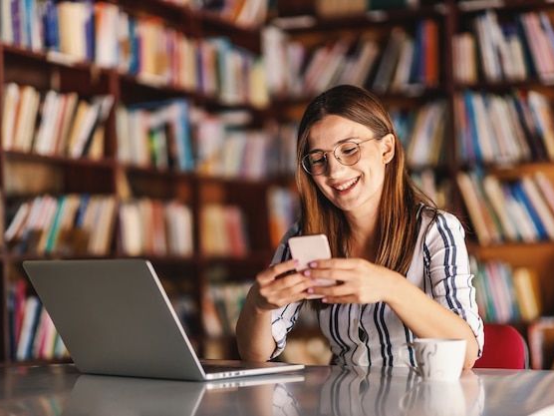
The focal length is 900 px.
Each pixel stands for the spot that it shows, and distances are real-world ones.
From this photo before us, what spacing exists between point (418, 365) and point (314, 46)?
11.0ft

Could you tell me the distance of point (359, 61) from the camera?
433 centimetres

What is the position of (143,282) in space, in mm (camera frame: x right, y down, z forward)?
(-214, 120, 1441)

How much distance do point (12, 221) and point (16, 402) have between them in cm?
199

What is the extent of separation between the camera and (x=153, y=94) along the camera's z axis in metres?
4.10

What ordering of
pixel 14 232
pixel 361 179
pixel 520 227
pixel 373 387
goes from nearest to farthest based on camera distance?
pixel 373 387 < pixel 361 179 < pixel 14 232 < pixel 520 227

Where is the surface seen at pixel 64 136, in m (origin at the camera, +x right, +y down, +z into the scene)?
(-0.82, -0.28, 3.47)

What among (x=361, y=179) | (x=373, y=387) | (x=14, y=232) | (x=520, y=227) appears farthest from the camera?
(x=520, y=227)

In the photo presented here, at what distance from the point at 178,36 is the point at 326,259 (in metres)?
2.74

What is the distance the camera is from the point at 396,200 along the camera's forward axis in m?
2.06

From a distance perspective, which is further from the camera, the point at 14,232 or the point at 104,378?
the point at 14,232

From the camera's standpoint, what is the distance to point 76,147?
3.52m

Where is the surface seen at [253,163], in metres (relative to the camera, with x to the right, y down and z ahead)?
(-0.12, -0.22, 4.49)

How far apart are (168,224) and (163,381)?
8.27ft

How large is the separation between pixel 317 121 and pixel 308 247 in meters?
0.55

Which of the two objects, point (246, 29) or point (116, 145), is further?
point (246, 29)

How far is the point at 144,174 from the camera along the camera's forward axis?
412cm

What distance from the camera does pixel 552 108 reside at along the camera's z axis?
4083mm

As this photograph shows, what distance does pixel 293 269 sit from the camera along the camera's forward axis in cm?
165

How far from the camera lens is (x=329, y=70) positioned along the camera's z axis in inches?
173

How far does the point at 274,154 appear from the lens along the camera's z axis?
179 inches

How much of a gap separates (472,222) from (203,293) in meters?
1.27

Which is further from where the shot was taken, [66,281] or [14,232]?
[14,232]
